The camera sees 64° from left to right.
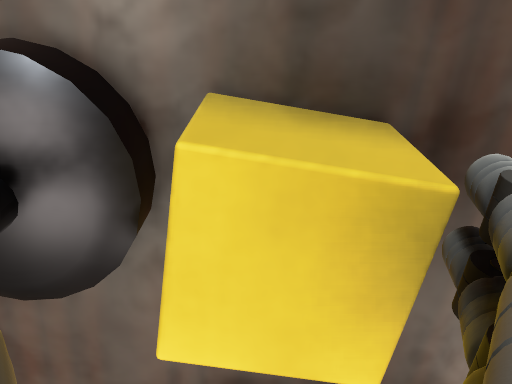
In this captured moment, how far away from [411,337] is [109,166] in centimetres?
18.3

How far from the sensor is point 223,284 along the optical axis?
12.6cm

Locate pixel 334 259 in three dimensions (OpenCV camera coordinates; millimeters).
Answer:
(23, 20, 122)

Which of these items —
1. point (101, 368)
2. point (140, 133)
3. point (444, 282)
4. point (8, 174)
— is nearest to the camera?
point (8, 174)

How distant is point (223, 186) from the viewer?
112 mm

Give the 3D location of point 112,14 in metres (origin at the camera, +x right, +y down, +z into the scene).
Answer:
(-0.056, -0.069, 0.159)

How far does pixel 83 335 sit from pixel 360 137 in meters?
0.19

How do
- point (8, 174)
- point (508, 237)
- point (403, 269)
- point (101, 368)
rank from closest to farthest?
point (508, 237)
point (403, 269)
point (8, 174)
point (101, 368)

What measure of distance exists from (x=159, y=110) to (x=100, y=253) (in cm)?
6.4

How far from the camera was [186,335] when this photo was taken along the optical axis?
0.14m

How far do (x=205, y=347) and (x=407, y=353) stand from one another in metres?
0.14

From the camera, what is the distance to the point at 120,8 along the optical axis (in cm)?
15.8

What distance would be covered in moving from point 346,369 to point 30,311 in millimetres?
174

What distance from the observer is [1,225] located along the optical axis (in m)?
0.14

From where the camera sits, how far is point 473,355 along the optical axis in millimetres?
111

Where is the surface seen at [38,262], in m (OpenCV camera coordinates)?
(-0.087, 0.028, 0.163)

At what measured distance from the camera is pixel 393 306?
129 millimetres

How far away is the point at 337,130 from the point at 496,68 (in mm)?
76

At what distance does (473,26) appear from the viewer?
6.27 inches

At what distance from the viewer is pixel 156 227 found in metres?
0.20

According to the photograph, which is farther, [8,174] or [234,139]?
[8,174]

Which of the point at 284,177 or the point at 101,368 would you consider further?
the point at 101,368
